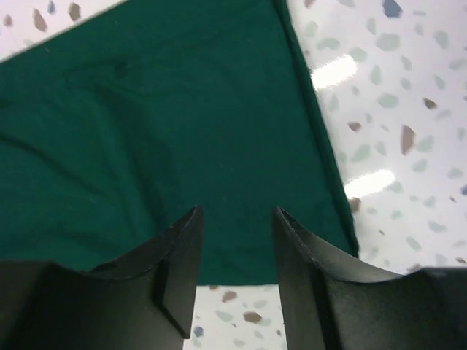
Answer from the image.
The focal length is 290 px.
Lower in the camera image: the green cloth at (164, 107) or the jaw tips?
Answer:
The jaw tips are lower in the camera image.
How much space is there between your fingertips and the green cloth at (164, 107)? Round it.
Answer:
Looks like 18 centimeters.
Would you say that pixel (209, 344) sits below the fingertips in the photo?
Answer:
Yes.
